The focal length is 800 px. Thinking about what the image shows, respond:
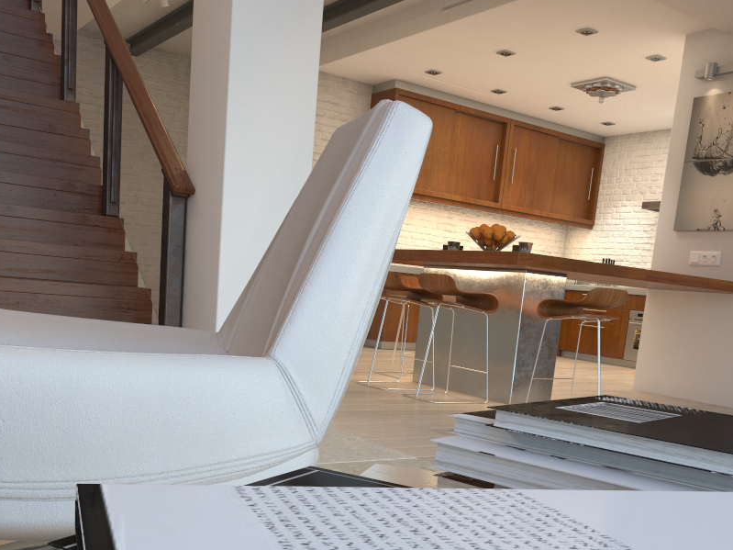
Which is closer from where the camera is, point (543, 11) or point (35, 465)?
point (35, 465)

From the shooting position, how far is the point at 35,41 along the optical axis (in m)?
6.24

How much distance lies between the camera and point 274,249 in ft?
6.06

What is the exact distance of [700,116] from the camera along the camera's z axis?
655cm

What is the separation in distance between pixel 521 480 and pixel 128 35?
947cm

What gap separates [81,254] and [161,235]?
66 cm

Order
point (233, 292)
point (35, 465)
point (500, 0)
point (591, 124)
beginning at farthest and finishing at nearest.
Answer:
1. point (591, 124)
2. point (500, 0)
3. point (233, 292)
4. point (35, 465)

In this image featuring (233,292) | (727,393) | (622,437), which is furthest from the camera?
(727,393)

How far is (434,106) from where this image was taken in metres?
9.28

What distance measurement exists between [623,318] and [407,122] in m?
8.51

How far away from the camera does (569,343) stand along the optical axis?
1012 centimetres

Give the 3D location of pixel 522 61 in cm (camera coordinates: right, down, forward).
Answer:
(144, -191, 794)

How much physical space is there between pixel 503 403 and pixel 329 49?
482cm

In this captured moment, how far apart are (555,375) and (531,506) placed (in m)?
7.47

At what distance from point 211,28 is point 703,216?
13.7 ft

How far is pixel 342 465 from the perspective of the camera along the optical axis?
2872 millimetres

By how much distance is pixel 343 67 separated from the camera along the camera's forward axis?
8.72 meters

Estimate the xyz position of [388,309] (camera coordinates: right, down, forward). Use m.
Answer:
(0.24, 0.38, 8.82)

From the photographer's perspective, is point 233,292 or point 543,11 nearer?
point 233,292

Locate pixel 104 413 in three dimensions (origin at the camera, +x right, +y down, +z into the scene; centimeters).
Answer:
(-38, 20, 115)

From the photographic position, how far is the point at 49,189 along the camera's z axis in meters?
4.85

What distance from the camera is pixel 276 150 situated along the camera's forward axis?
3877mm

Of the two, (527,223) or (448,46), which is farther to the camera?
(527,223)
